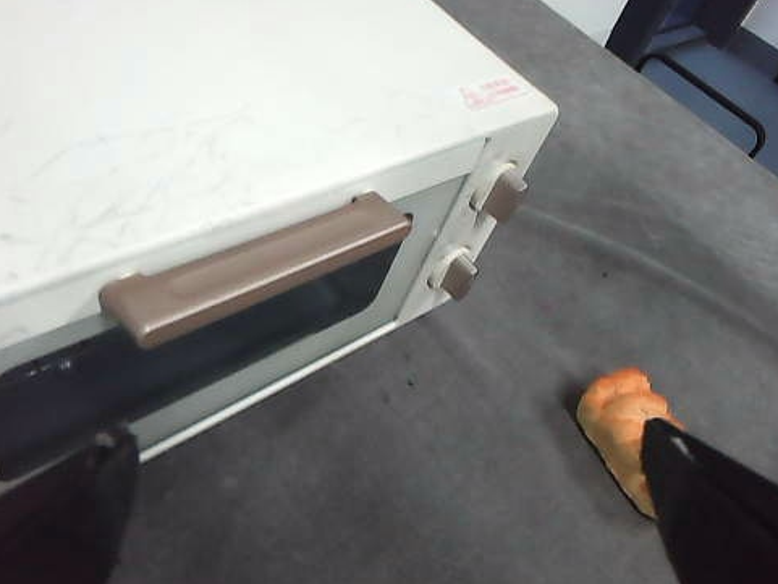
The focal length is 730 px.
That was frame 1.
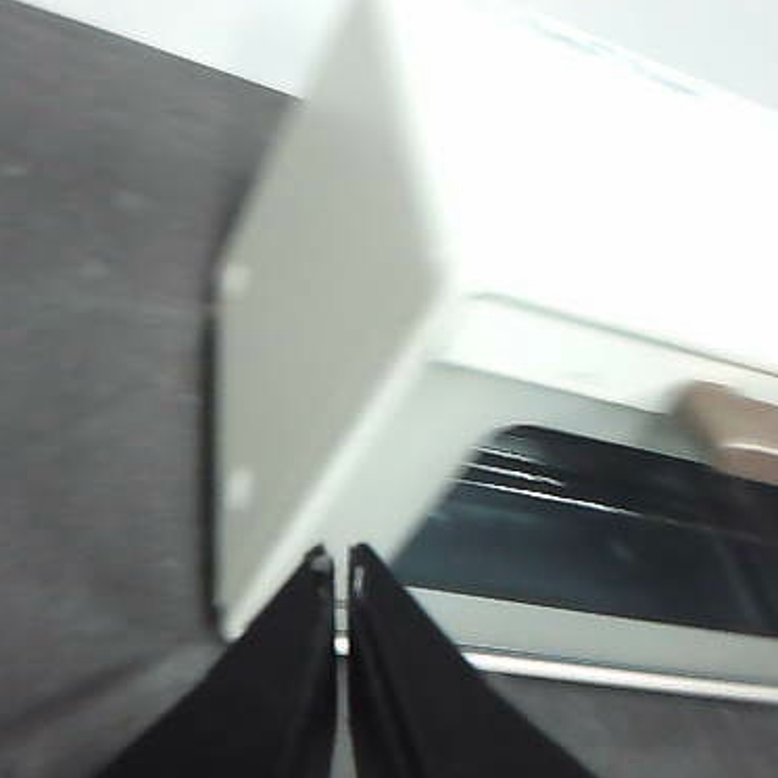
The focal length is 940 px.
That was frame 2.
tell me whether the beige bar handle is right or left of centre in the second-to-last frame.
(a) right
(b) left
(b)
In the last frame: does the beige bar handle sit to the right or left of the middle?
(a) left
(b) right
(b)
